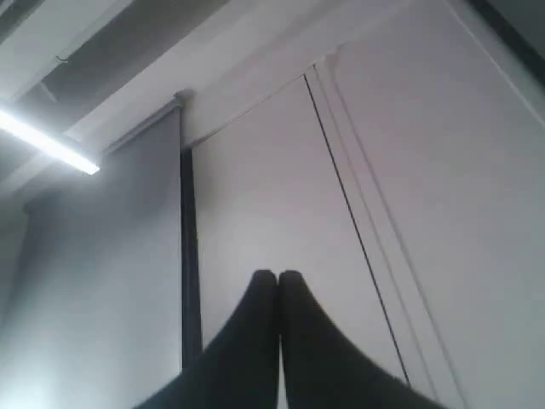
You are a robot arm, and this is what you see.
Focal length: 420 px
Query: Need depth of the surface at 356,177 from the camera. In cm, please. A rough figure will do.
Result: 153cm
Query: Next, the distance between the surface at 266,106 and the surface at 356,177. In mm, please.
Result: 706mm
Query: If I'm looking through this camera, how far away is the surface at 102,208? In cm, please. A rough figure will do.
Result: 224cm
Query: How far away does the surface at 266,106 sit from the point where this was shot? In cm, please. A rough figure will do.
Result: 204cm
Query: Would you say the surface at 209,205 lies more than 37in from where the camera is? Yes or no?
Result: yes
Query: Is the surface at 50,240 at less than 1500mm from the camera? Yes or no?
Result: no
